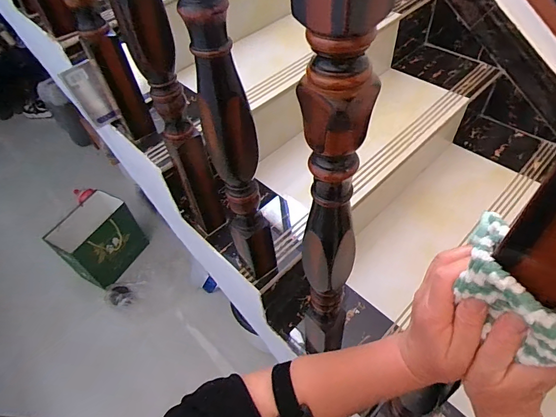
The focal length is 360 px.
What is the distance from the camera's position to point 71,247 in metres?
1.355

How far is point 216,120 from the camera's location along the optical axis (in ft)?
1.434

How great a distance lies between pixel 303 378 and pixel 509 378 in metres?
0.171

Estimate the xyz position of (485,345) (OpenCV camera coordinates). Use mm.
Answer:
(159, 105, 275)

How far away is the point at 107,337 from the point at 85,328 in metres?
0.087

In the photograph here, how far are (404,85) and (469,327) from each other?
3.125 ft

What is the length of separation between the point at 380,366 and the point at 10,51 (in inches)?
108.73

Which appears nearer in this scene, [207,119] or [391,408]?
[207,119]

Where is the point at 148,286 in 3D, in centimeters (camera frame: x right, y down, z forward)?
(-52.9, 31.9, 146.1)

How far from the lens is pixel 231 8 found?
2.651ft

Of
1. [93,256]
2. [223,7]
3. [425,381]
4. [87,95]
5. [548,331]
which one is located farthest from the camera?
[93,256]

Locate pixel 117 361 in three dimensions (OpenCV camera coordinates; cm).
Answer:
(-63.2, 60.3, 140.9)

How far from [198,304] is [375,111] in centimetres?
106.3

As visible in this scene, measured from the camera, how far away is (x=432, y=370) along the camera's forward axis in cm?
29.9

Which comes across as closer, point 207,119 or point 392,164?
point 207,119

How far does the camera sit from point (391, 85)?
1095 millimetres

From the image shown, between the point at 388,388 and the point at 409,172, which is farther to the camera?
the point at 409,172

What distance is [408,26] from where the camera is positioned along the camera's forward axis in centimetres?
102.1

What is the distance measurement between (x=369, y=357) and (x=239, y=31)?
78.6 centimetres

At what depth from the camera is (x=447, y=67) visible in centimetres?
104.1

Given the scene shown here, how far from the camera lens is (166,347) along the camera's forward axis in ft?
5.008

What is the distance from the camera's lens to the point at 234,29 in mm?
842

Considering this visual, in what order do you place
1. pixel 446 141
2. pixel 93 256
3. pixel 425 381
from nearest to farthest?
pixel 425 381
pixel 446 141
pixel 93 256
